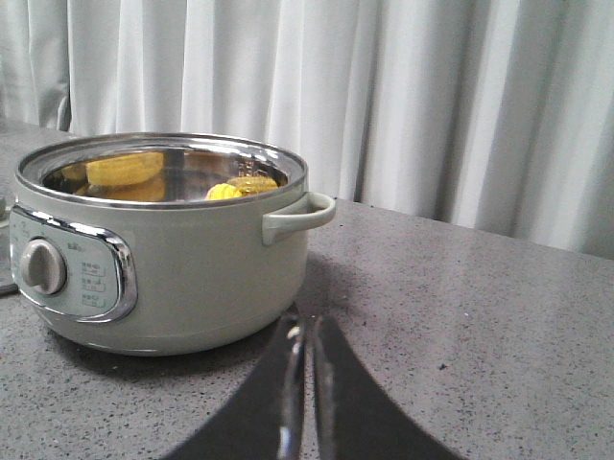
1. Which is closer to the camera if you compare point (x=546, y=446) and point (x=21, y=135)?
Point (x=546, y=446).
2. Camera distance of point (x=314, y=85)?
Approx. 72.6cm.
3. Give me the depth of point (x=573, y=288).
Approx. 53.2cm.
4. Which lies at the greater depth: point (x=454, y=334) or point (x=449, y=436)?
Point (x=454, y=334).
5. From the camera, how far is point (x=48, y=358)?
Approx. 36.2cm.
